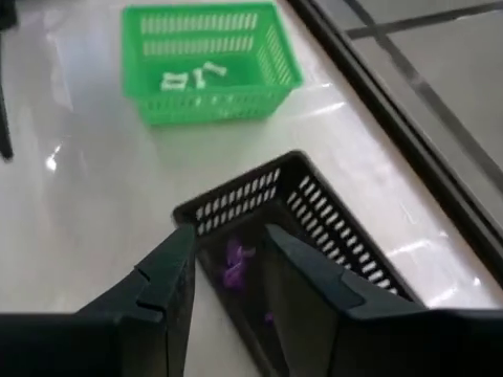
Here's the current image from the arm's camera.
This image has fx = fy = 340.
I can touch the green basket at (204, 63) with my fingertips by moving 1.0 cm left, 5.0 cm up and 29.0 cm forward.
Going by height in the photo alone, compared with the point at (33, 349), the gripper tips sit higher.
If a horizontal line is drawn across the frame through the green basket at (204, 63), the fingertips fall below it.
